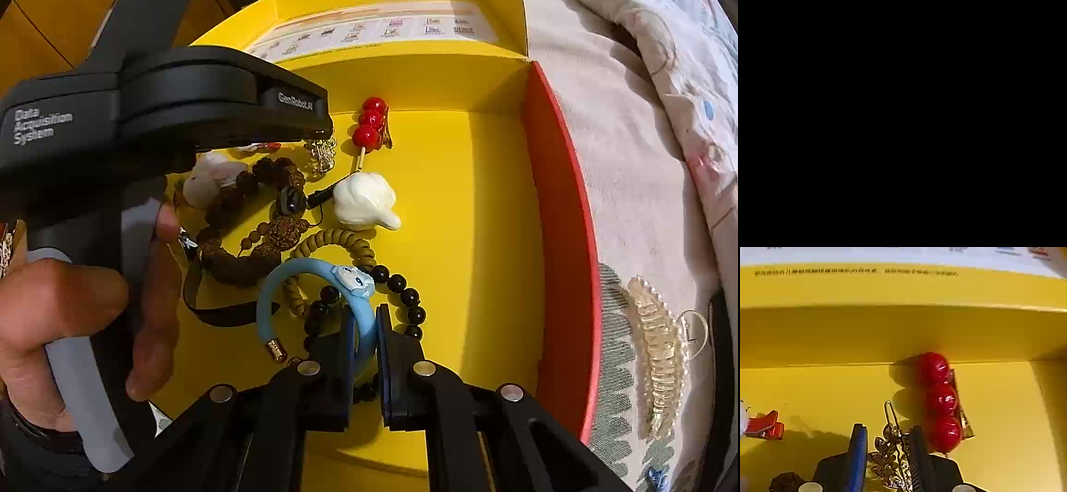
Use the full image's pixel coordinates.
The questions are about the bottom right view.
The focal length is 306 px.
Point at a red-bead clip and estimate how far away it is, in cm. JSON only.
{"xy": [941, 401], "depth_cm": 15.0}
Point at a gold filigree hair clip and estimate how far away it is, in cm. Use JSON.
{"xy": [891, 471], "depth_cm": 13.5}
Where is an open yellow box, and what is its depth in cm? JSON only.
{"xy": [1030, 411], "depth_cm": 17.1}
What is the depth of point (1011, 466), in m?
0.153
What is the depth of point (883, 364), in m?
0.174
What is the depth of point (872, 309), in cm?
13.3
